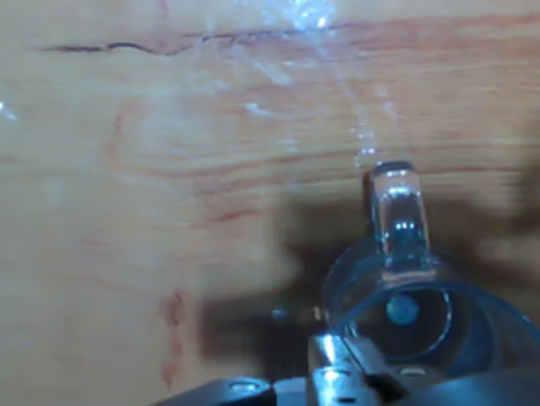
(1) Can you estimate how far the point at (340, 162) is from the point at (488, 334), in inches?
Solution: 4.3 inches
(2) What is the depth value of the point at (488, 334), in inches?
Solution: 16.8 inches
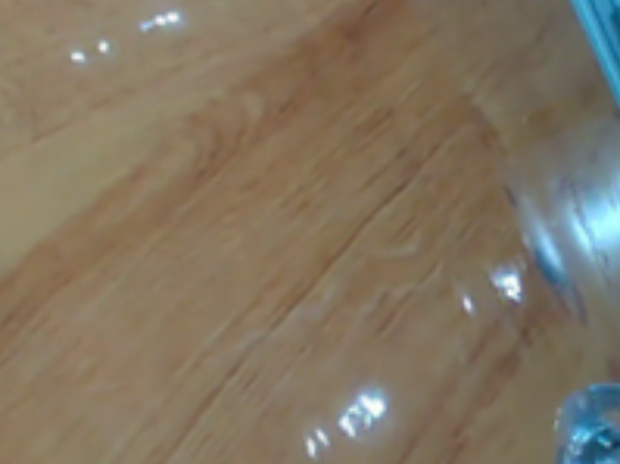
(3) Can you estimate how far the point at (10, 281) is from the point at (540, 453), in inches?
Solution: 12.9 inches
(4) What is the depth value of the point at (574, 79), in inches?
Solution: 34.2 inches
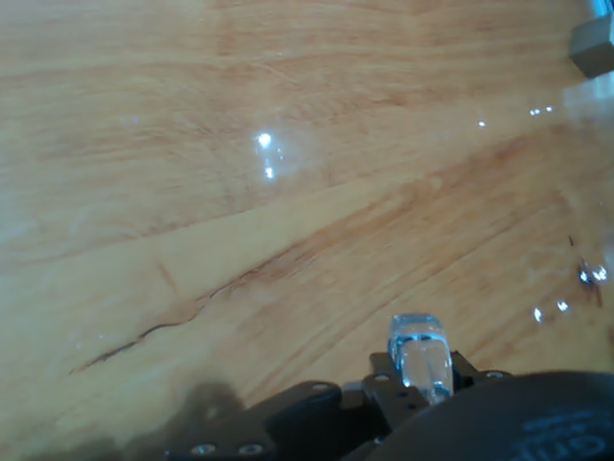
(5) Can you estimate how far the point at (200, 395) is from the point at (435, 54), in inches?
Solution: 14.9 inches
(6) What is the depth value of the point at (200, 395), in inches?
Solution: 13.8 inches
